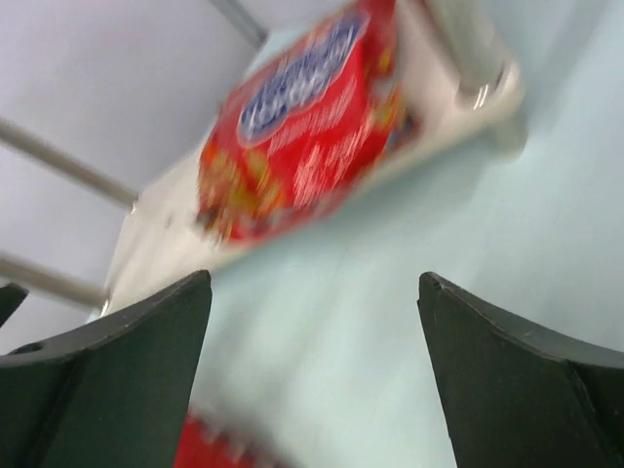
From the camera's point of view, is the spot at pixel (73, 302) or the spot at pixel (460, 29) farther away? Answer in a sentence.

My answer is the spot at pixel (73, 302).

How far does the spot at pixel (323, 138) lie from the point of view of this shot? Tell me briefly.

24.7 cm from the camera.

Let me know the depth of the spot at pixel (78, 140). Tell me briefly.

Around 61.4 cm.

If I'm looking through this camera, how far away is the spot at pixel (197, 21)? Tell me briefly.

66.8 cm, roughly.

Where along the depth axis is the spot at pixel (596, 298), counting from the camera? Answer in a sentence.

I'd say 20.4 cm.

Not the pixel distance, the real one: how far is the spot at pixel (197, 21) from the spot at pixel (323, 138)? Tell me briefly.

roughly 56.9 cm

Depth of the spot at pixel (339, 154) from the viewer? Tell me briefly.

23.9 cm.

